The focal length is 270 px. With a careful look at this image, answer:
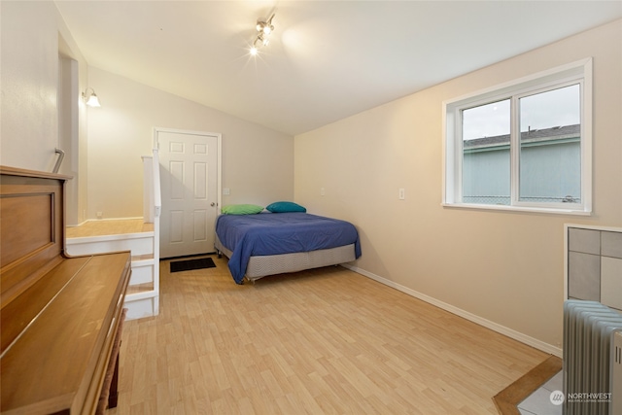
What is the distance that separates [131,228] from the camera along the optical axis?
2.82 m

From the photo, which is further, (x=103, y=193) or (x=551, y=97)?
(x=103, y=193)

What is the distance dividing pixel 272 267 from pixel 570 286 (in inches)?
99.3

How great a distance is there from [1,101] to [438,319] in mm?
3308

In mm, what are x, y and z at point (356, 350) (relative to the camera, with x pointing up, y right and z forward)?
(-1011, 320, 1904)

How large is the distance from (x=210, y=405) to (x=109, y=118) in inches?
163

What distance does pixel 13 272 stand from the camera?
2.83 ft

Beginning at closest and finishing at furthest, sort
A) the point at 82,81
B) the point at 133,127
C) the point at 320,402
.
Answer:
1. the point at 320,402
2. the point at 82,81
3. the point at 133,127

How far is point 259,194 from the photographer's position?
5074 millimetres

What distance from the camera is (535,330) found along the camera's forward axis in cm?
196

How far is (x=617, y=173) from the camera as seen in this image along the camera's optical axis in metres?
1.60

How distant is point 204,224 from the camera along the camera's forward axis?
181 inches

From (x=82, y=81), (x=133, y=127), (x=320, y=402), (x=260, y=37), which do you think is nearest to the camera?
(x=320, y=402)

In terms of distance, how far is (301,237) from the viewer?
3.26 meters

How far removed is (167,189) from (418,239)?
3.77 metres

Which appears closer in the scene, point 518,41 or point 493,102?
point 518,41

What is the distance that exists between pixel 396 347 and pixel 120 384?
1.75 m

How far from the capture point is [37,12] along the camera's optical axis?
1.93 metres

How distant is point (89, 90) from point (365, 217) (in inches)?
162

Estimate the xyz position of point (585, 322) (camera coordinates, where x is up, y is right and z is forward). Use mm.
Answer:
(-518, 1240, 1216)

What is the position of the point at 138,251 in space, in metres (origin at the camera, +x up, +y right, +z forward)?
(-0.41, -1.62, 2.53)

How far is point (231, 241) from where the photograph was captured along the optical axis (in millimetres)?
3436

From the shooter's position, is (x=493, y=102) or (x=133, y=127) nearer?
(x=493, y=102)
